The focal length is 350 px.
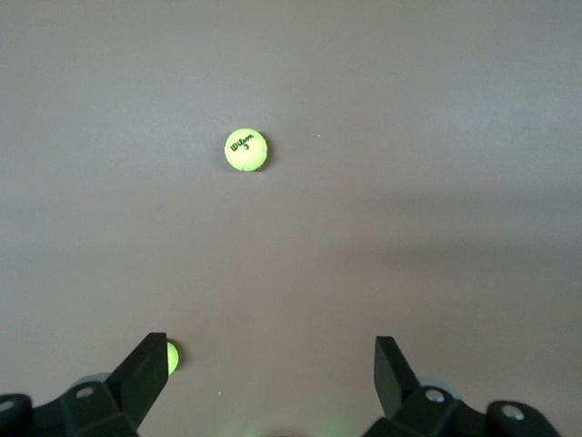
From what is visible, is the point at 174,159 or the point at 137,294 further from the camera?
the point at 137,294

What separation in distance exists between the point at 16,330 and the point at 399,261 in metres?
0.758

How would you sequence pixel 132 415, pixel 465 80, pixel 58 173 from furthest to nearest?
pixel 58 173 > pixel 465 80 > pixel 132 415

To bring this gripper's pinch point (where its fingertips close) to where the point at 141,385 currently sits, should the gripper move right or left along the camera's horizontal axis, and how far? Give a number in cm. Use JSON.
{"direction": "left", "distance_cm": 4.5}

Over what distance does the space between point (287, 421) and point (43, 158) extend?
68.3 centimetres

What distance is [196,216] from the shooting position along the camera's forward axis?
2.092ft

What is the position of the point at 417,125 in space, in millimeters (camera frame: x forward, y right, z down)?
(593, 209, -164)

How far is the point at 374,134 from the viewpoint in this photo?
59.9 centimetres

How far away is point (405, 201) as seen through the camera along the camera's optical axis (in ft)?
2.021

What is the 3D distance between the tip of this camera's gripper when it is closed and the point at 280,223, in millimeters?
473

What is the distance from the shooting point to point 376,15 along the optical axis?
566mm

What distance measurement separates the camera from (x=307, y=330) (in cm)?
66.7

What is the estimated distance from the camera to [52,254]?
2.177 feet

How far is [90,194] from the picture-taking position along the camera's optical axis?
64.0 cm

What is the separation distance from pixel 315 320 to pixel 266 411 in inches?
8.64

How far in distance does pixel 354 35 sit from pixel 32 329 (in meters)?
0.815

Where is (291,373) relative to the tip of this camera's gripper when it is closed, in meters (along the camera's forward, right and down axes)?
(0.520, 0.006, 0.232)

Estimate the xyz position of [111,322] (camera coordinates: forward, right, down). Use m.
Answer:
(0.683, -0.356, 0.196)

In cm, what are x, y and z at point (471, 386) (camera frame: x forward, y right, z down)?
(67.1, 34.1, 31.5)

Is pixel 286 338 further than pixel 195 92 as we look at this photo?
Yes

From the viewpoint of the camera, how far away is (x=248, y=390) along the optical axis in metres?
0.695

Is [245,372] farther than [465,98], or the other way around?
[245,372]

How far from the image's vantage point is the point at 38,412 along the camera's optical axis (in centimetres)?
10.6

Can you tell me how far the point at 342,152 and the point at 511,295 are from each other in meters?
0.404

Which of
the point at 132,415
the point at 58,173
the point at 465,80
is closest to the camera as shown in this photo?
the point at 132,415

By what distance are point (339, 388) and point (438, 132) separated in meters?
0.508

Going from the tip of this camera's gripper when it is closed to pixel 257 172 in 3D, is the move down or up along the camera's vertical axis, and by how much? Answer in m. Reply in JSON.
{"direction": "up", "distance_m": 0.150}
